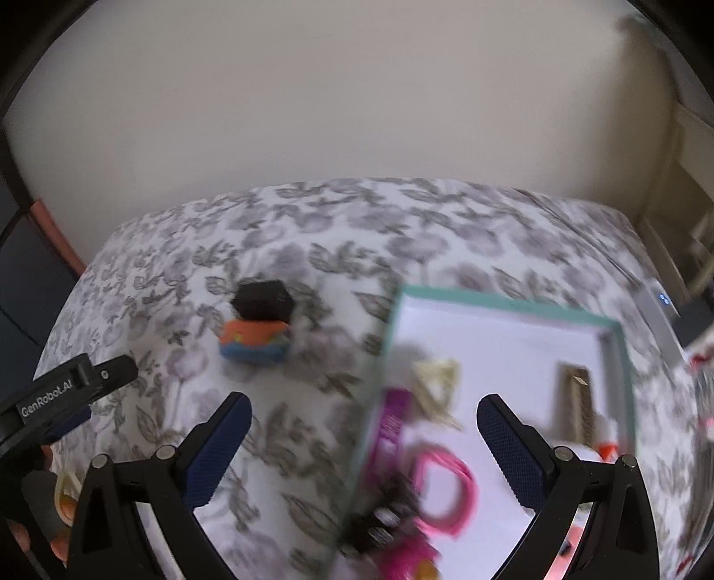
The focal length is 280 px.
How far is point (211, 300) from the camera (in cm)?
30.3
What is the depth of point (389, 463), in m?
0.174
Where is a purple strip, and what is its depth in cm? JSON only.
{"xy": [391, 428], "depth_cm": 18.8}
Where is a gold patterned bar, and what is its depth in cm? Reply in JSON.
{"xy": [578, 408], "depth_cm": 15.7}
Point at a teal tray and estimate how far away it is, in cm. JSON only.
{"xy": [504, 300], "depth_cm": 21.7}
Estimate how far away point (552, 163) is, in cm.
31.5
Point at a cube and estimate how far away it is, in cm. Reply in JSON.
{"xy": [264, 300], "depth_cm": 23.7}
